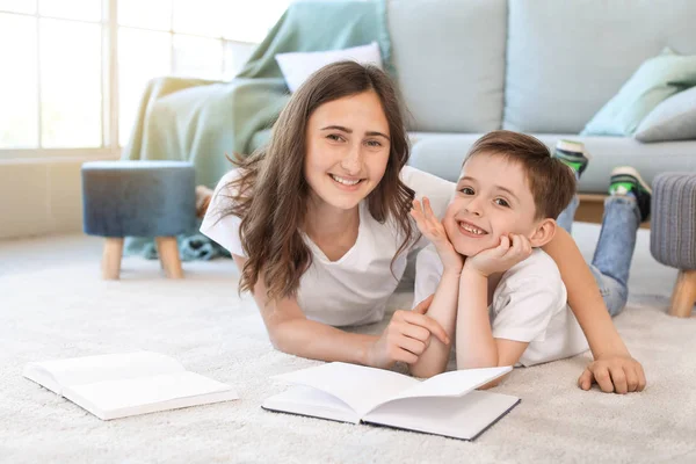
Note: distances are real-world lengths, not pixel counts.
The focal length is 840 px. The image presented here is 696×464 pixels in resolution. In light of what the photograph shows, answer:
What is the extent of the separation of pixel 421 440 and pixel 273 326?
1.88 feet

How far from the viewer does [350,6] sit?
11.6 feet

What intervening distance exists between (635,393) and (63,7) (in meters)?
3.03

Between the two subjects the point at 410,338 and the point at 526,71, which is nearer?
the point at 410,338

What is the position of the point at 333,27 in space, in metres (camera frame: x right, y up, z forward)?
(-0.06, 0.85, 3.50)

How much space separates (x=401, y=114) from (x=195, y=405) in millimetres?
680

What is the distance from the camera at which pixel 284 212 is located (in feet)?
5.09

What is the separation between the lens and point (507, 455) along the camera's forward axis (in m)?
1.07

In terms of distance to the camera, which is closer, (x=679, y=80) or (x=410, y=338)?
(x=410, y=338)

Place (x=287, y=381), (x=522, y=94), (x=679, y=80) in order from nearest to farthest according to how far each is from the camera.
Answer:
(x=287, y=381) < (x=679, y=80) < (x=522, y=94)

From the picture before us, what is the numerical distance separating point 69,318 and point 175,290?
1.40 ft

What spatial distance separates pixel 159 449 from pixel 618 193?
153cm

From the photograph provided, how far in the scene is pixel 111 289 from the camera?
7.57 feet

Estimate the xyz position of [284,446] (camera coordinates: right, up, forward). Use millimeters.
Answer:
(-82, -279, 1097)

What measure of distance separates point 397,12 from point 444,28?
0.21 metres

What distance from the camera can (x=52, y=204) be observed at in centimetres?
349

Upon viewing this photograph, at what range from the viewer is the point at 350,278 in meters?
1.71

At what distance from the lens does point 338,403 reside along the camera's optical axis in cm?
122

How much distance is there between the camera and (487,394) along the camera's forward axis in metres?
1.30

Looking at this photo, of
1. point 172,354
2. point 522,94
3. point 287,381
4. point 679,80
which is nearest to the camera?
point 287,381

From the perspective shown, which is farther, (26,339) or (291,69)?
(291,69)

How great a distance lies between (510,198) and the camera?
56.2 inches

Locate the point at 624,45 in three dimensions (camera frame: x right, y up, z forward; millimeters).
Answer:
(1034, 696, 3146)
